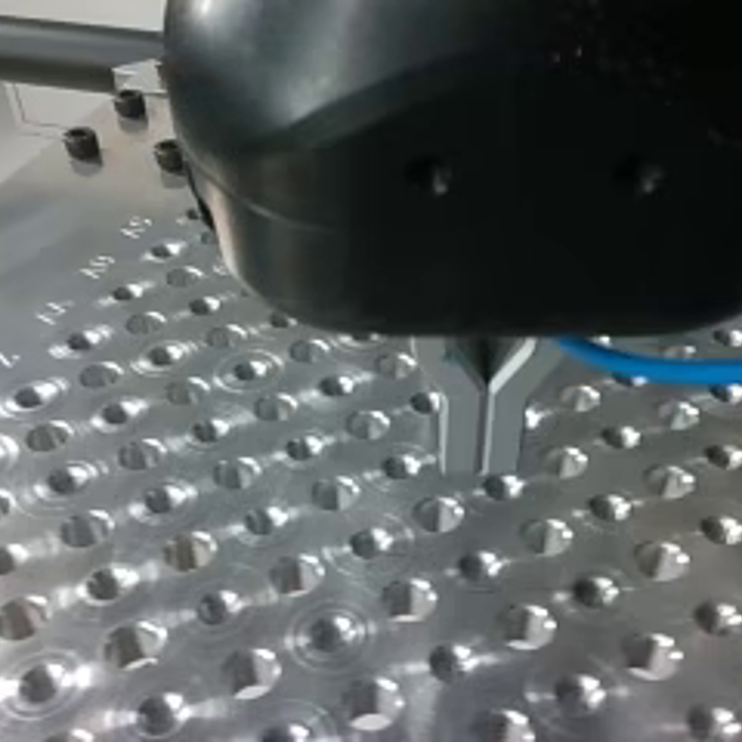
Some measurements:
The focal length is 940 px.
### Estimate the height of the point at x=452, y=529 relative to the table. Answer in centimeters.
0.0

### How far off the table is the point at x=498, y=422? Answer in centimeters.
2.3

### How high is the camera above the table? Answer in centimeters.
12.8

